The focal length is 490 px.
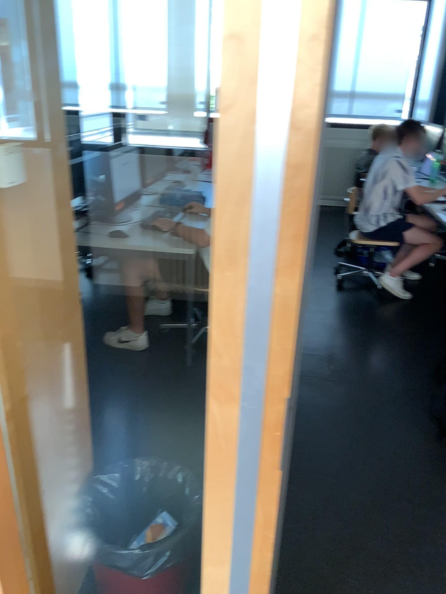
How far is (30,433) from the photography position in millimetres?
1160

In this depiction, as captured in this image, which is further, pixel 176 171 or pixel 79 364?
pixel 176 171

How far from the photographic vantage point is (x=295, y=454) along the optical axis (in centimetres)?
221

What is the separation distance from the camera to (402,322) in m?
3.53

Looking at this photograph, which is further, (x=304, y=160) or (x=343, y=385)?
(x=343, y=385)

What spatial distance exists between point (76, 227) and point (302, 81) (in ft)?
8.25

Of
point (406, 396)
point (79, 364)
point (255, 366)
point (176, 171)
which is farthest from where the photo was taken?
point (176, 171)

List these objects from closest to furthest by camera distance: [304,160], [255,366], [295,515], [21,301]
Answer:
[304,160] → [255,366] → [21,301] → [295,515]

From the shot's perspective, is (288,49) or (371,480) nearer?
(288,49)

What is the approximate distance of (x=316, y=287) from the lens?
419 cm

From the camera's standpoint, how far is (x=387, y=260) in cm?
415

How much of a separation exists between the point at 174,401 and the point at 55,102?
5.84 feet

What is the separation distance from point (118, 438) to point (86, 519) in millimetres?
687

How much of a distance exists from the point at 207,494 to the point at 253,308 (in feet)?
1.27

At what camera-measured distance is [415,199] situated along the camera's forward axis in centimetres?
405

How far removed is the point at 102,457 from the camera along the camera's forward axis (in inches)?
66.5

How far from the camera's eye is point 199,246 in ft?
8.82

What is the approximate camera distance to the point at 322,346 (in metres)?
3.19

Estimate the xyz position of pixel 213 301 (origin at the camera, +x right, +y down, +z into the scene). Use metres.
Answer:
(-0.01, 0.02, 0.69)

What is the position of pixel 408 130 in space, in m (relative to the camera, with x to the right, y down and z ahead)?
(1.49, -1.29, 3.95)

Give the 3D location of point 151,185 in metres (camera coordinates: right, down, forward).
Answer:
(-0.59, -0.87, 4.09)

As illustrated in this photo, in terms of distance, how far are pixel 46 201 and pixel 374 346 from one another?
255cm

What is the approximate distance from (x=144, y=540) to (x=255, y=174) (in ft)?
4.49
